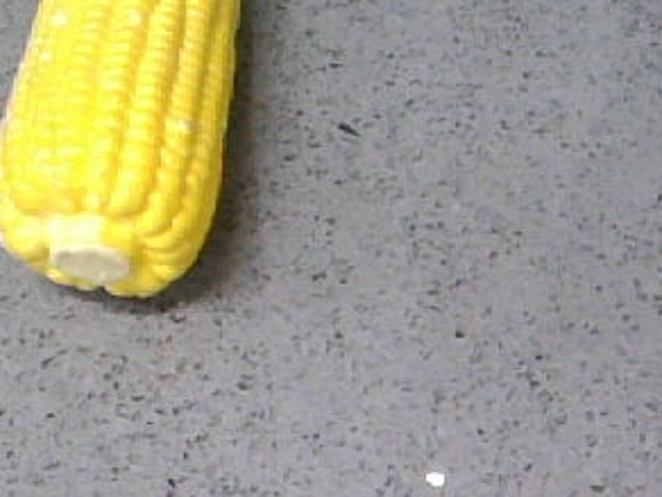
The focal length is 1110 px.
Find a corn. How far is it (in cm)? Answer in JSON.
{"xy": [109, 139], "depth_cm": 24.8}
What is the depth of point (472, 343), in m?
0.279
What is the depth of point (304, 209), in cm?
29.8
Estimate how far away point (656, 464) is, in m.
0.264
